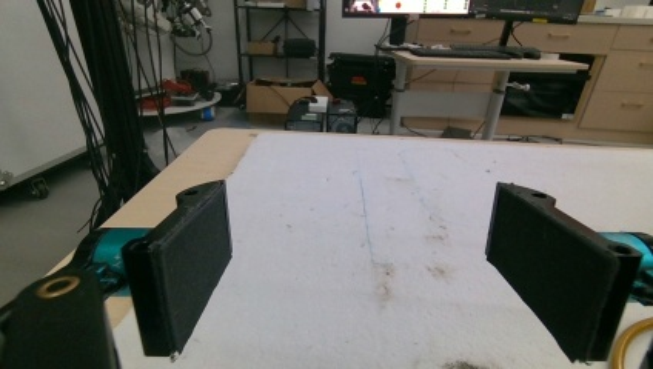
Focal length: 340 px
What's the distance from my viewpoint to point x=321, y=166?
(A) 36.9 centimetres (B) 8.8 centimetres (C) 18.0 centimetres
A
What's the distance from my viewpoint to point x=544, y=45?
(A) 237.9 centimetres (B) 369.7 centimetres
A
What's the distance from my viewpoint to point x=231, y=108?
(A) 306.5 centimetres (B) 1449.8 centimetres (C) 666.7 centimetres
A
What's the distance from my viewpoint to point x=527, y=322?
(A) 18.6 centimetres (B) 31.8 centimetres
A
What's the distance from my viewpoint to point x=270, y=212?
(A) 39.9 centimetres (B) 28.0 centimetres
B
